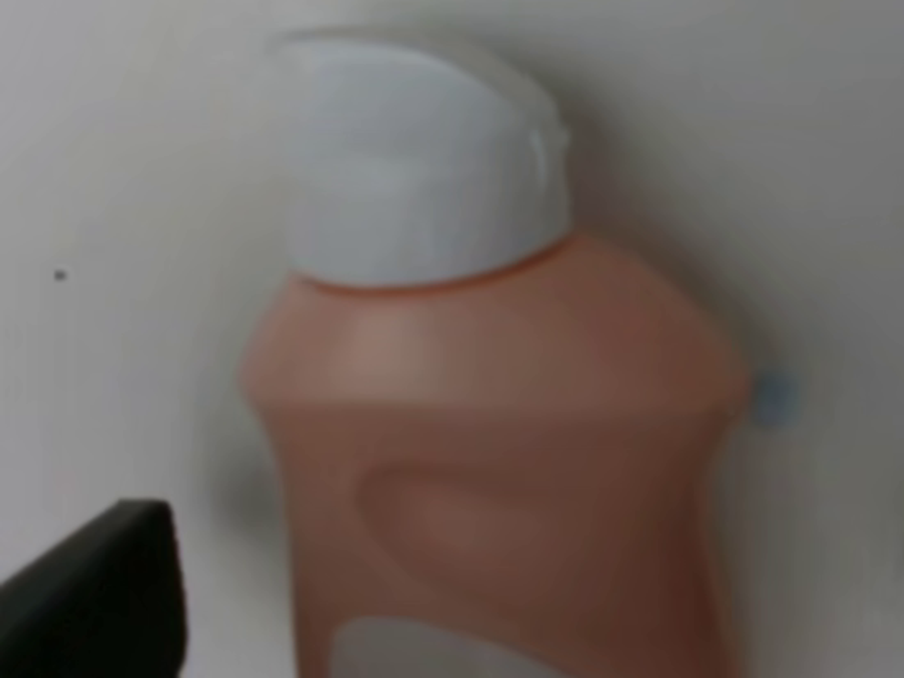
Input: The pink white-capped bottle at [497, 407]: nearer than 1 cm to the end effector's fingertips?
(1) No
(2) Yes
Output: 1
